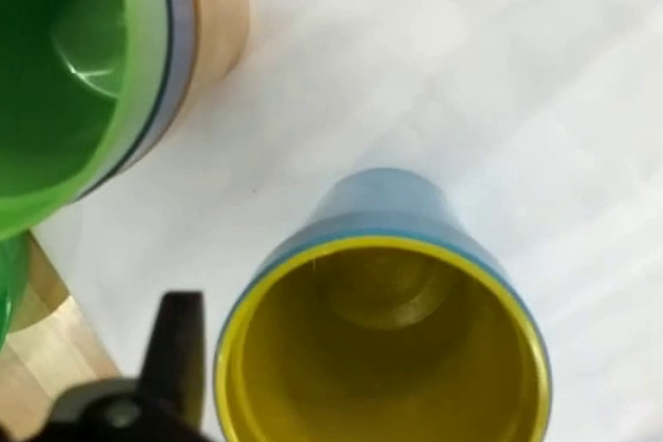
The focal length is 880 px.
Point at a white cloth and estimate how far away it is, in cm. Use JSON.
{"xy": [519, 45], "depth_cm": 35.0}
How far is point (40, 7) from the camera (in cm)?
29.8
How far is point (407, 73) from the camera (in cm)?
35.8
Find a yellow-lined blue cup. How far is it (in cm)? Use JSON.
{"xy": [380, 368], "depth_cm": 33.1}
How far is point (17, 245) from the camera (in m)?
0.382
